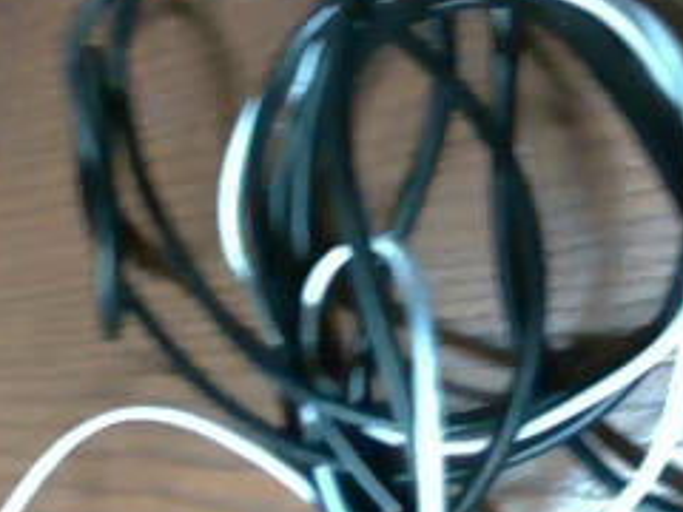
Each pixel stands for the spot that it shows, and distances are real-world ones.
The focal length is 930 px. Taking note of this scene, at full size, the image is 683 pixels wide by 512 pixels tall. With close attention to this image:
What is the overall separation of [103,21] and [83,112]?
0.022m

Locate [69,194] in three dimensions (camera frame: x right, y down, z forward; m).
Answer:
(-0.068, -0.015, 0.244)

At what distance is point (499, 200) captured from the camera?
173mm

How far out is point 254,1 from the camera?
0.206 metres

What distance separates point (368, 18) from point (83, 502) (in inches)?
6.45

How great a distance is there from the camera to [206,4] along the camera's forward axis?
213 mm

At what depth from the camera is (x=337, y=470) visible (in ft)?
0.644

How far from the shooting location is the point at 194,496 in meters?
0.238

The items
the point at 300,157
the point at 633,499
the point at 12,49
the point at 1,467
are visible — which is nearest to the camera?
the point at 633,499

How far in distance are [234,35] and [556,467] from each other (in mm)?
116

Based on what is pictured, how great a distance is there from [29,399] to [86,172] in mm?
78

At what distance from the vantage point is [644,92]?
0.482 ft

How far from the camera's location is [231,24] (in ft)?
0.688

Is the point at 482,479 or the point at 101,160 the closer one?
the point at 482,479

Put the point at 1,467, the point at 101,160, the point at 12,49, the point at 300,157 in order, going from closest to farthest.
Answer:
1. the point at 300,157
2. the point at 101,160
3. the point at 12,49
4. the point at 1,467

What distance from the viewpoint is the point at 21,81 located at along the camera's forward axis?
0.807ft

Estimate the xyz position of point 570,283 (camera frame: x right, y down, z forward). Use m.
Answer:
(0.045, 0.005, 0.178)

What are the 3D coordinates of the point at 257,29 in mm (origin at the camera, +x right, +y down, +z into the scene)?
(-17, -48, 207)

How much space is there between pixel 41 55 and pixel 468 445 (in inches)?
5.67

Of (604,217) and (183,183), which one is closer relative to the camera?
(604,217)

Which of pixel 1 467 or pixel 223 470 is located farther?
pixel 1 467

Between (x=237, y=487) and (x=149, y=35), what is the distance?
0.110 m

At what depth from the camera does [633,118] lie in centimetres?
14.7
